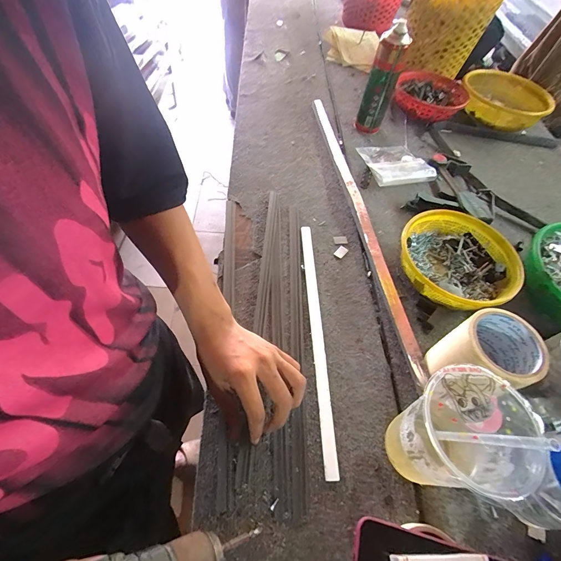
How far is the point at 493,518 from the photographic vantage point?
377mm

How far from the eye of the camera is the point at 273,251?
57.6cm

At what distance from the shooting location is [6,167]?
0.568 feet

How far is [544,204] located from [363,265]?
0.471 m

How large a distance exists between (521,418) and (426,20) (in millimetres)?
1006

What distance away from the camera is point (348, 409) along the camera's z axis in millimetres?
431

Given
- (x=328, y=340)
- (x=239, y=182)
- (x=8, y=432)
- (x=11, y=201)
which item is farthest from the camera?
(x=239, y=182)

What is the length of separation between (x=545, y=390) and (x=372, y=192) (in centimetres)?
44.0

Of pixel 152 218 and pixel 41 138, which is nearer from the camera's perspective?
pixel 41 138

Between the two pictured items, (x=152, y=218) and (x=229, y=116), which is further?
(x=229, y=116)

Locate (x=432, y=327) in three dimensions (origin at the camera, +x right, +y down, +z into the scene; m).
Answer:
(0.230, 0.071, 0.494)

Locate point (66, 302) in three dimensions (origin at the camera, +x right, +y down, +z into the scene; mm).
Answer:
(-148, 16, 225)

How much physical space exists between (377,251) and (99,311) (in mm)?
444

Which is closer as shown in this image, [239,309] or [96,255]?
[96,255]

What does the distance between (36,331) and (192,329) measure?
8.46 inches

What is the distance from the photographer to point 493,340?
43.4 centimetres

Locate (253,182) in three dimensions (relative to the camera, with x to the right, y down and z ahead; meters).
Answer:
(-0.057, -0.208, 0.688)

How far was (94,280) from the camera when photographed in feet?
0.789

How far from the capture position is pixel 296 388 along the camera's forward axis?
0.391 meters

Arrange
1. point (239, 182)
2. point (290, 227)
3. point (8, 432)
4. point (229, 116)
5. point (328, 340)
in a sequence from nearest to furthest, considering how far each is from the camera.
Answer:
point (8, 432) < point (328, 340) < point (290, 227) < point (239, 182) < point (229, 116)

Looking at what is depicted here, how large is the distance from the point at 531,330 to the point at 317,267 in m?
0.307

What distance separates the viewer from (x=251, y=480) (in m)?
0.380

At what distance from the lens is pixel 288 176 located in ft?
2.324
